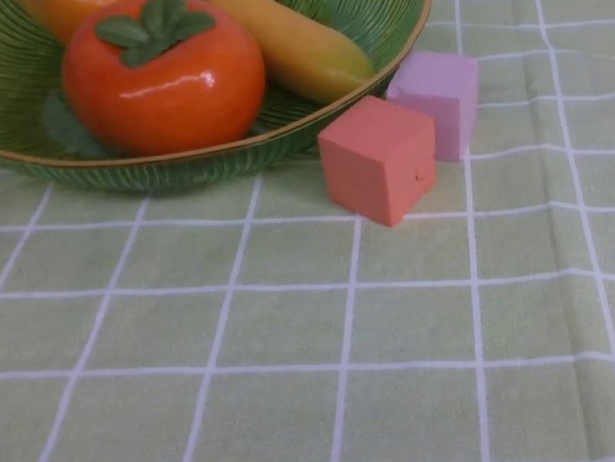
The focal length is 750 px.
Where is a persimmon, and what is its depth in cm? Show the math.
Position in the image: (165, 73)
Opposite edges: (63, 89), (261, 60)
Apparent size = sqrt((261 - 63)**2 + (89 - 60)**2) = 200 px
True size ~ 8.4 cm
Depth = focal length * true size / apparent size = 750 * 8.4 / 200 = 31.5 cm
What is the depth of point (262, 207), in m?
0.329
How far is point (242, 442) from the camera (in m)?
0.246
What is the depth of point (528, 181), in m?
0.329
